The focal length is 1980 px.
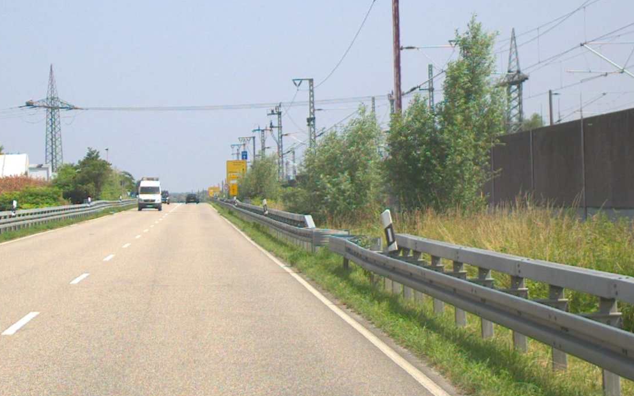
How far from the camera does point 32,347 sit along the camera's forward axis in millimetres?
19077

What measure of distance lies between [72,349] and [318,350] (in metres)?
2.39

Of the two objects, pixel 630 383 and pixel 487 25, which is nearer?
pixel 630 383

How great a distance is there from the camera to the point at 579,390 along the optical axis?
1501cm

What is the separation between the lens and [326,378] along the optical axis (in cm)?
1641

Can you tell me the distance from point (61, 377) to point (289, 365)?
7.77 feet

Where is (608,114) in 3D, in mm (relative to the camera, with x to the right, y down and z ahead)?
(7097, -2028, 48644)

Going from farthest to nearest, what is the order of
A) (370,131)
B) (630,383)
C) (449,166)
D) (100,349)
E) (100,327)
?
(370,131)
(449,166)
(100,327)
(100,349)
(630,383)

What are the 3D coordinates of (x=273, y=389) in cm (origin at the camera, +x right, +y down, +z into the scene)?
(-34, 148, 1543)

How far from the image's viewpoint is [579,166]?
5270 cm

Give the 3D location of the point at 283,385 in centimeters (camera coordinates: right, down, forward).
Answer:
(-27, 149, 1579)

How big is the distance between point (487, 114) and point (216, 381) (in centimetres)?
3626

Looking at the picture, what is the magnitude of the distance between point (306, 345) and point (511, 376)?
4589mm

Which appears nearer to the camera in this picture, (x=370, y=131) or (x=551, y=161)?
(x=551, y=161)

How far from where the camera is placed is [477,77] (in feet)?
168

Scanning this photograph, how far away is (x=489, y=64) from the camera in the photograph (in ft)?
171

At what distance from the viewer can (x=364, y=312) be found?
82.0 ft

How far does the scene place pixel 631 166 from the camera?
152 feet

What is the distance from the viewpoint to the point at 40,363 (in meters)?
17.6

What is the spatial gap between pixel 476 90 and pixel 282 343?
33.0 m

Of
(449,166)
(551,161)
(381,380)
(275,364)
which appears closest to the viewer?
(381,380)

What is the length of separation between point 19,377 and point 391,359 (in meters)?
3.62
